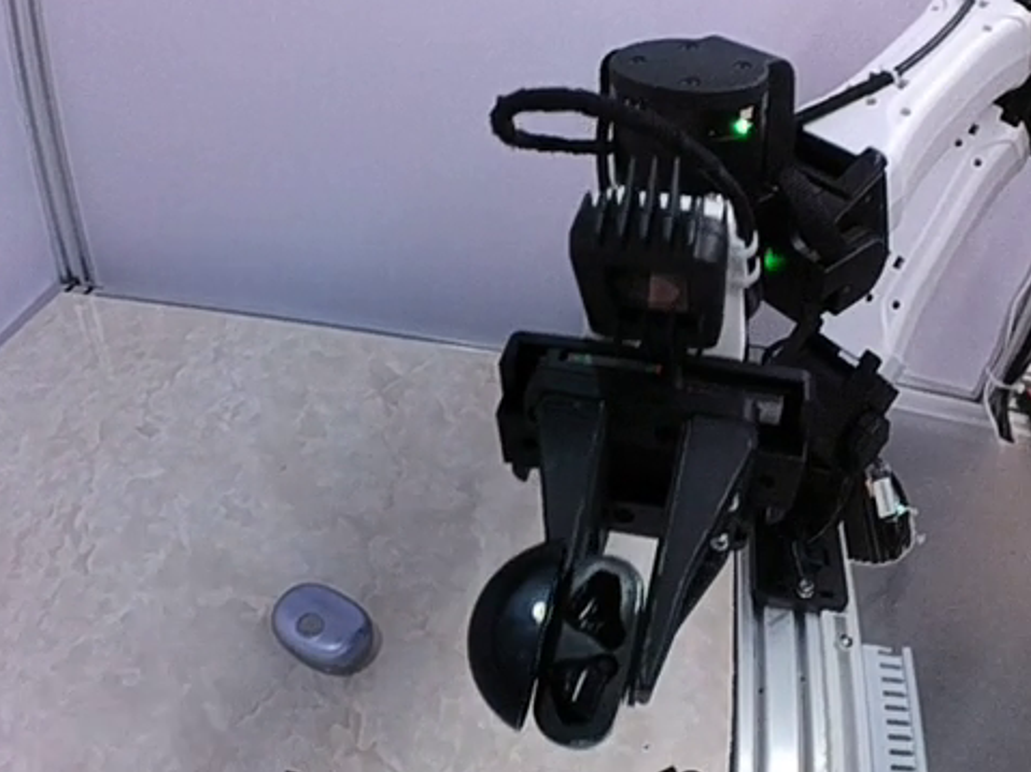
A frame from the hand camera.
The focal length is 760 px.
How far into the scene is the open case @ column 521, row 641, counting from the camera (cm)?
Around 16.8 cm.

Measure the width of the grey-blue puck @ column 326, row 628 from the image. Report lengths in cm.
Around 6.4 cm.

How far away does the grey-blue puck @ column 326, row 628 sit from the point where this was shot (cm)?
Around 42.7 cm.

